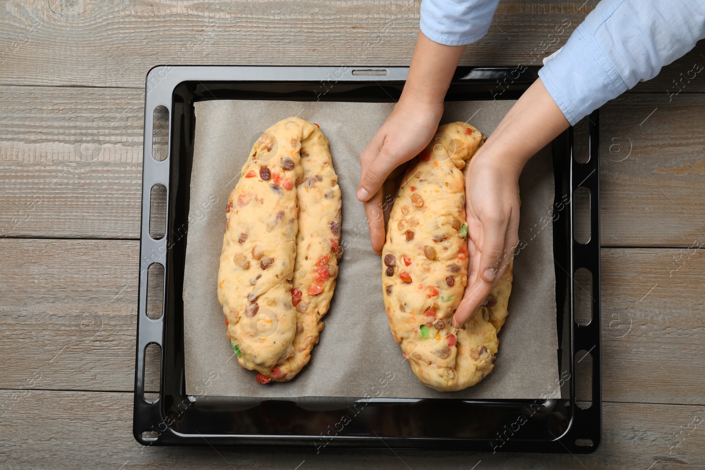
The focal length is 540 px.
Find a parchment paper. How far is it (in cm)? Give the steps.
Position in the image: (358, 278)
Edge pixels: (192, 218), (555, 328)
Apparent span = √((555 − 192)² + (328 − 218)²) = 379 px
Physical span ≈ 38.4 cm
Distance from the camera = focal length × physical span / apparent span = 540 × 38.4 / 379 = 54.7 cm
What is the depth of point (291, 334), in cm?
51.5
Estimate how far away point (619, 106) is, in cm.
57.9
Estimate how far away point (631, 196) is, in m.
0.576
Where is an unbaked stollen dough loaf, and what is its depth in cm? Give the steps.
Position in the image: (439, 268)
Edge pixels: (439, 129), (446, 389)
Apparent span = √((446 − 439)² + (389 − 129)²) = 260 px
Physical span ≈ 24.8 cm
Distance from the camera = focal length × physical span / apparent span = 540 × 24.8 / 260 = 51.5 cm
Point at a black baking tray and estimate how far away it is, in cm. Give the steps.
Position in the image: (369, 414)
Edge pixels: (143, 210), (598, 379)
Apparent span = √((598 − 143)² + (379 − 210)²) = 485 px
Physical span ≈ 47.9 cm
Distance from the camera = focal length × physical span / apparent span = 540 × 47.9 / 485 = 53.3 cm
